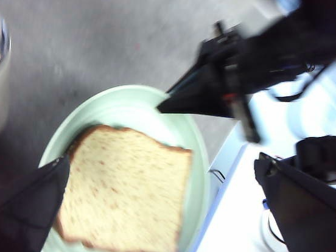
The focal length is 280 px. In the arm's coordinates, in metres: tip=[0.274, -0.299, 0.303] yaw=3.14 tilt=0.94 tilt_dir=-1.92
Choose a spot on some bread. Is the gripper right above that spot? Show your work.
Bread: pixel (126, 192)
Going straight down, the gripper lands at: (98, 207)
Error right in the image ≈ 0.024 m
Error up in the image ≈ 0.015 m
Image right, in the arm's axes = (cos(yaw), sin(yaw)) = (cos(3.14), sin(3.14)) = (-1.000, 0.002)
Image up, in the arm's axes = (-sin(yaw), cos(yaw)) = (-0.002, -1.000)
Move = error right × image right + error up × image up = 0.024 × (-1.000, 0.002) + 0.015 × (-0.002, -1.000) = (-0.024, -0.015) m
New position = tip + move = (0.274, -0.299) + (-0.024, -0.015) = (0.250, -0.314) m
Distance to move = √((-0.024)² + (-0.015)²) = 0.028 m
Lined up (within 0.02 m)? 0.028 ≥ 0.02, so no
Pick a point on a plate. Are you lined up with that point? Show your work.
Plate: pixel (117, 97)
Going straight down, the gripper lands at: (98, 207)
Error right in the image ≈ 0.003 m
Error up in the image ≈ 0.101 m
Image right, in the arm's axes = (cos(yaw), sin(yaw)) = (cos(3.14), sin(3.14)) = (-1.000, 0.002)
Image up, in the arm's axes = (-sin(yaw), cos(yaw)) = (-0.002, -1.000)
Move = error right × image right + error up × image up = 0.003 × (-1.000, 0.002) + 0.101 × (-0.002, -1.000) = (-0.003, -0.101) m
New position = tip + move = (0.274, -0.299) + (-0.003, -0.101) = (0.271, -0.400) m
Distance to move = √((-0.003)² + (-0.101)²) = 0.101 m
Lined up (within 0.02 m)? 0.101 ≥ 0.02, so no
